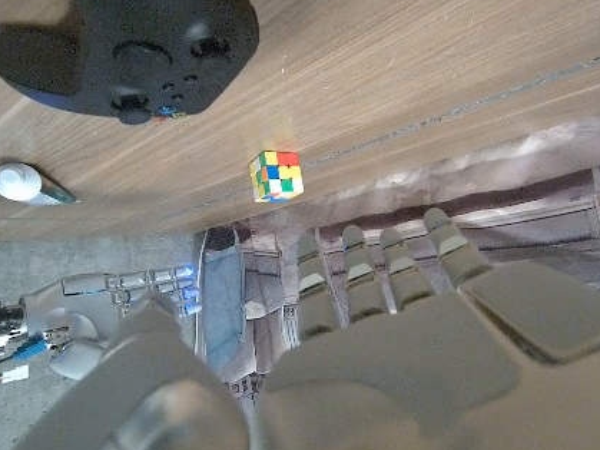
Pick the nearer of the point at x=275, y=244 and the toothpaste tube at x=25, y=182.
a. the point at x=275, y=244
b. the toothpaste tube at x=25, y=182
b.
